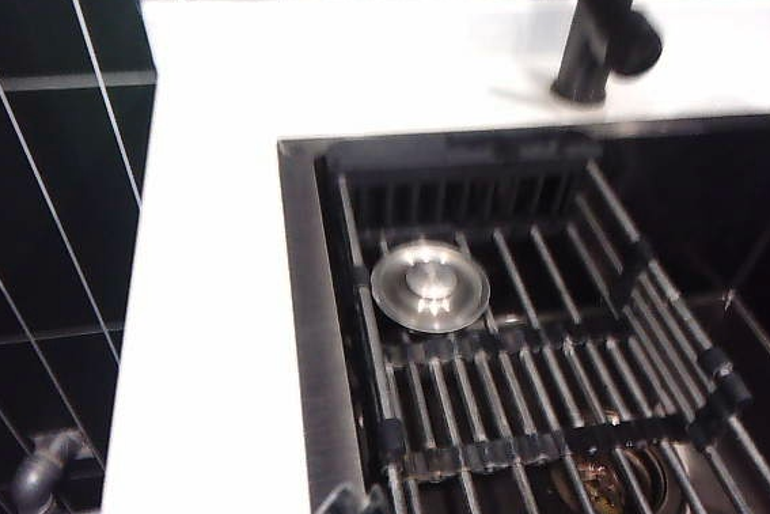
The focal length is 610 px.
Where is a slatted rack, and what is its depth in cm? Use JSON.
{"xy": [526, 392], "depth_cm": 40.4}
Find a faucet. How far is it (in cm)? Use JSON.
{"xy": [611, 38], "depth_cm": 43.5}
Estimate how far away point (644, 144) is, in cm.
50.2
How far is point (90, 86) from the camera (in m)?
0.516
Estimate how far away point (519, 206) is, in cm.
49.7
